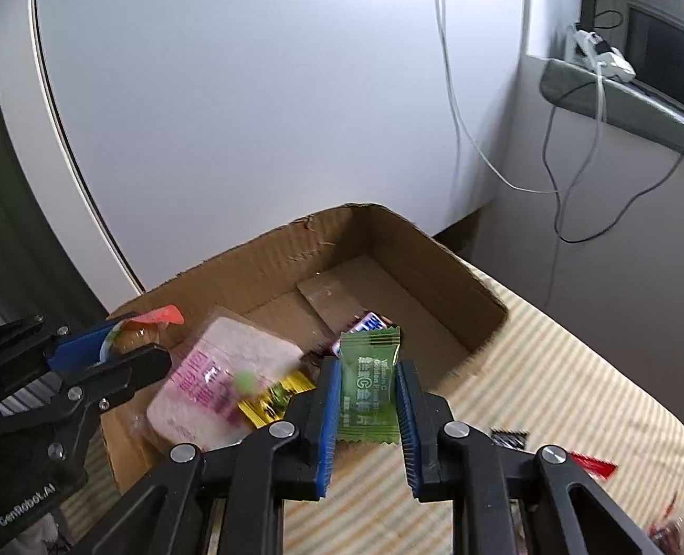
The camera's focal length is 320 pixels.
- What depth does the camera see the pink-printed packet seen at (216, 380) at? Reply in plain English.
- The camera is separated from the pink-printed packet seen at (216, 380) by 18.8 cm.
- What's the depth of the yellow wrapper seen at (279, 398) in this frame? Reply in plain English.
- In this image, the depth of the yellow wrapper seen at (279, 398) is roughly 17.5 cm.
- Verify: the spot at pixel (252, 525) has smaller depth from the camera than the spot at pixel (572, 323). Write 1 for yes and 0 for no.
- 1
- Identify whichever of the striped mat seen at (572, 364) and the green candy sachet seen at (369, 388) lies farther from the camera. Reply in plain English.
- In this photo, of the striped mat seen at (572, 364) and the green candy sachet seen at (369, 388), the more distant one is the striped mat.
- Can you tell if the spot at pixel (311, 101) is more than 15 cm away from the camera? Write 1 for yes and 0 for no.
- 1
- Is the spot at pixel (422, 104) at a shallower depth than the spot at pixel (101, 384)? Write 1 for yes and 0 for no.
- 0
